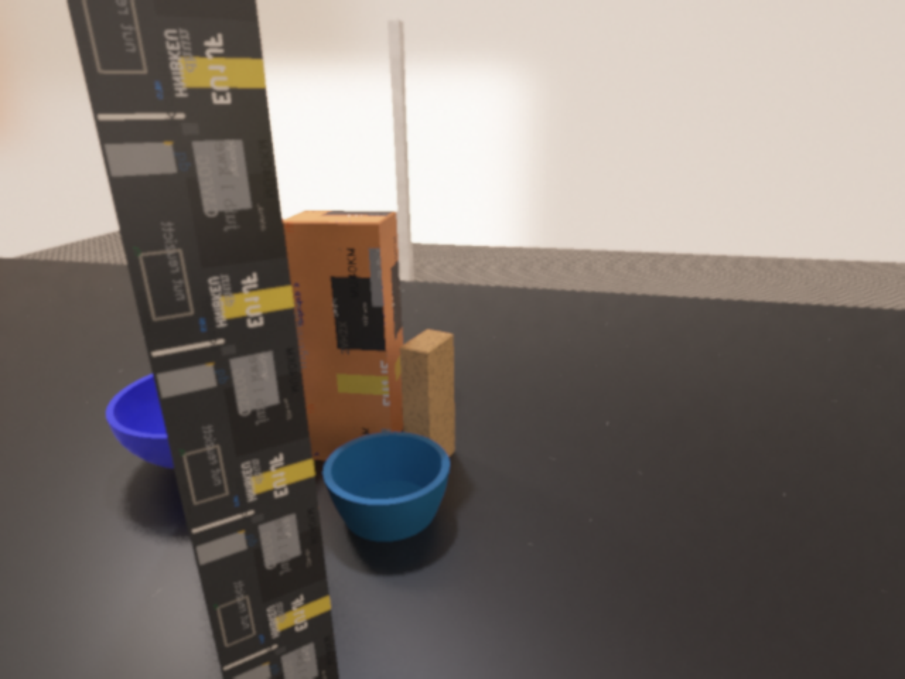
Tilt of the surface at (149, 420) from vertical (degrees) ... 38
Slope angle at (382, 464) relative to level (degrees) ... 72
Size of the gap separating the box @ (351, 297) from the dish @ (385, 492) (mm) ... 7
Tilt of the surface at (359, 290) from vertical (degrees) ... 0
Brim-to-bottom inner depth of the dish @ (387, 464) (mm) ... 24
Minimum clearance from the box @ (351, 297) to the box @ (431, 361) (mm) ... 8
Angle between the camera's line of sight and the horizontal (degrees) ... 22
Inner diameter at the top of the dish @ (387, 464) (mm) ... 54
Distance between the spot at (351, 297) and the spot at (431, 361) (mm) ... 52
